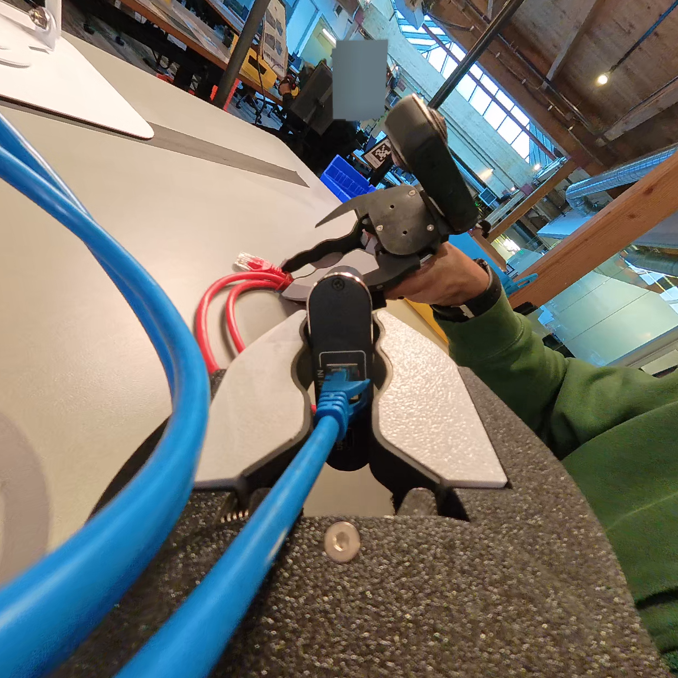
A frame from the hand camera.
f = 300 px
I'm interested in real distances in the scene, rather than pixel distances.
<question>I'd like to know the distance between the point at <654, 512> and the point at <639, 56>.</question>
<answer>548.6 cm.</answer>
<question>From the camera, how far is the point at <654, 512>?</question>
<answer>22.8 cm.</answer>
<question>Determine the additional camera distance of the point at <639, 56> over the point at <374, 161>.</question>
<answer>58.7 cm.</answer>
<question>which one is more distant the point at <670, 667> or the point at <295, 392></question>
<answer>The point at <670, 667>.</answer>
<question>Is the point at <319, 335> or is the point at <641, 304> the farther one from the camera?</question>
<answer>The point at <641, 304>.</answer>
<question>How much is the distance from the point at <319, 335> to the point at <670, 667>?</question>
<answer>27.9 cm.</answer>
